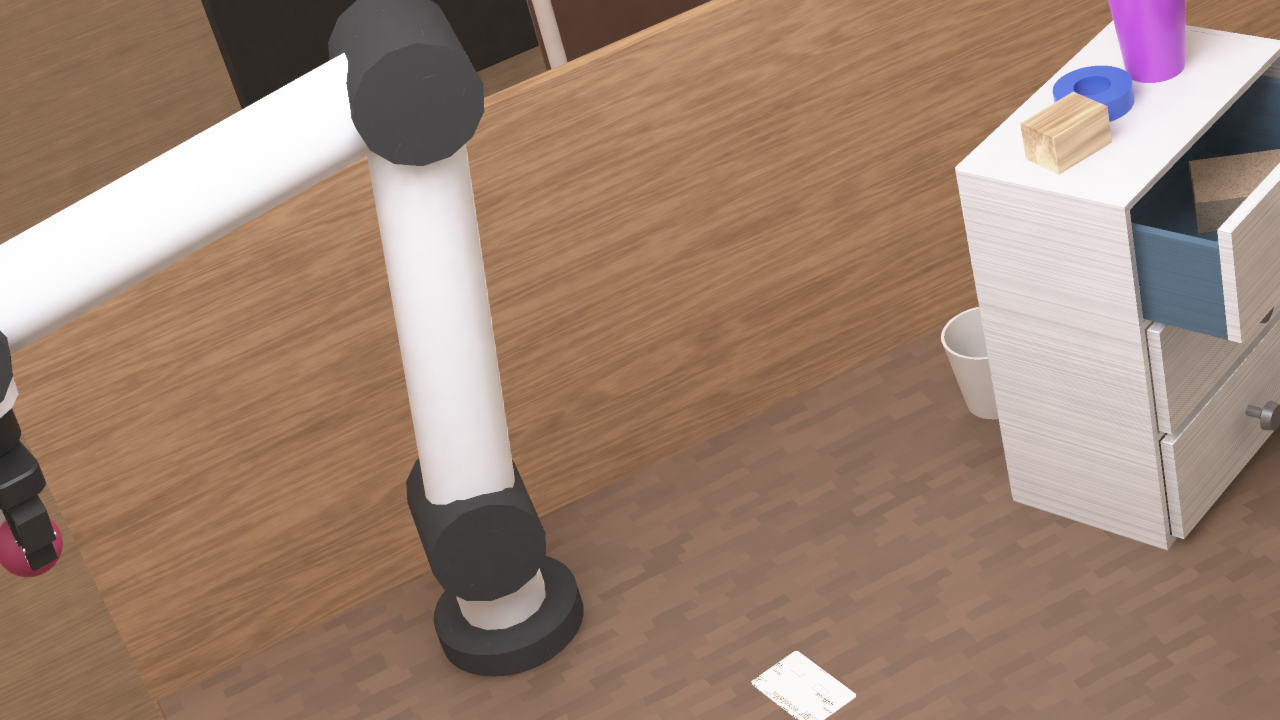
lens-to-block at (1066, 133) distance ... 1.9 m
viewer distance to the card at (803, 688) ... 2.0 m
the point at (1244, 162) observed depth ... 2.0 m
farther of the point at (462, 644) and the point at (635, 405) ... the point at (635, 405)
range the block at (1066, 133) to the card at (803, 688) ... 0.5 m
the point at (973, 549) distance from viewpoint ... 2.1 m
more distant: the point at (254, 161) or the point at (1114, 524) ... the point at (1114, 524)
